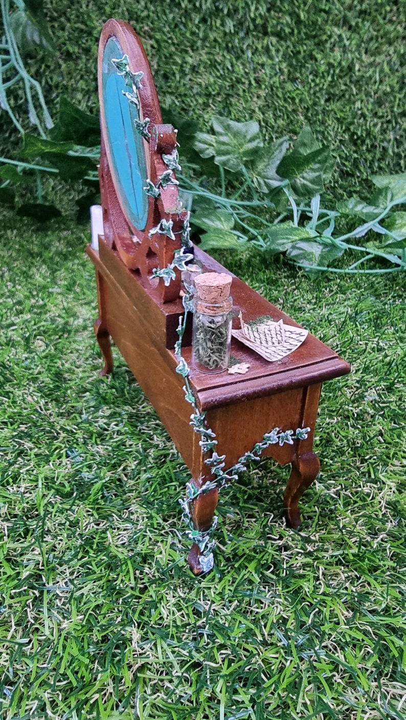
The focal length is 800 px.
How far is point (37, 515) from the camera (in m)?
0.231
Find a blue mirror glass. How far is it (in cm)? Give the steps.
Position in the image: (124, 141)
Opposite edges: (108, 40), (138, 229)
Span in pixels = √((138 − 108)² + (229 − 40)²) = 191 px
Physical span ≈ 5.1 cm
Distance = focal length × physical span / span in pixels = 800 × 5.1 / 191 = 21.4 cm
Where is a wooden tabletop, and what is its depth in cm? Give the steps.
Position in the image: (262, 369)
Opposite edges: (168, 351), (345, 374)
Span in pixels = √((345 − 168)² + (374 − 351)²) = 178 px
Physical span ≈ 4.3 cm
Distance = focal length × physical span / span in pixels = 800 × 4.3 / 178 = 19.3 cm
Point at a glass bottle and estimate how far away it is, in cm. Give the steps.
Position in the image: (212, 322)
Opposite edges: (210, 372), (214, 273)
Span in pixels = √((214 − 210)² + (372 − 273)²) = 99 px
Physical span ≈ 2.3 cm
Distance = focal length × physical span / span in pixels = 800 × 2.3 / 99 = 18.6 cm
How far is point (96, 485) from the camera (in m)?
0.237
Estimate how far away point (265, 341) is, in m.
0.202
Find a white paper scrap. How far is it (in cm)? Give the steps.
Position in the image: (270, 338)
Opposite edges: (232, 333), (303, 341)
Span in pixels = √((303 − 232)² + (341 − 333)²) = 71 px
Physical span ≈ 1.8 cm
Distance = focal length × physical span / span in pixels = 800 × 1.8 / 71 = 20.3 cm
